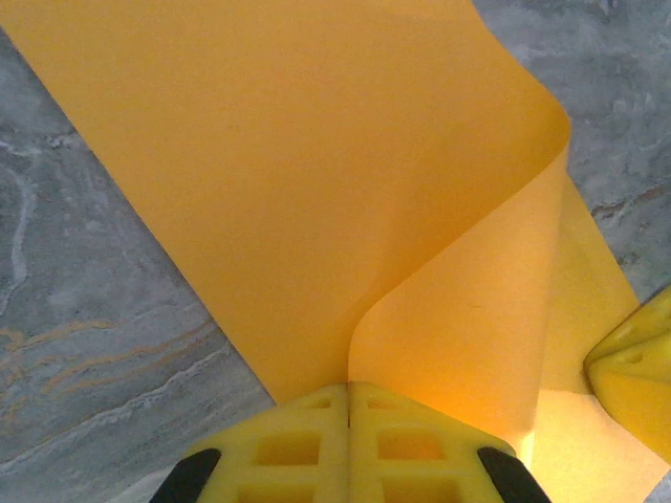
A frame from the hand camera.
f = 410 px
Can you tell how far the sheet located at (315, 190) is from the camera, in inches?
3.7 in
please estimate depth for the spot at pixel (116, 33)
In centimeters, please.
8.2 cm
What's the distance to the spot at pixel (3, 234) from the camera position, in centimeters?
7.8 cm
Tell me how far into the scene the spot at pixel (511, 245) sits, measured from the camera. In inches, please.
4.2 in
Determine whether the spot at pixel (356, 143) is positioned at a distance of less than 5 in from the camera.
yes
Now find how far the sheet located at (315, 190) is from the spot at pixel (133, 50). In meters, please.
0.046 m
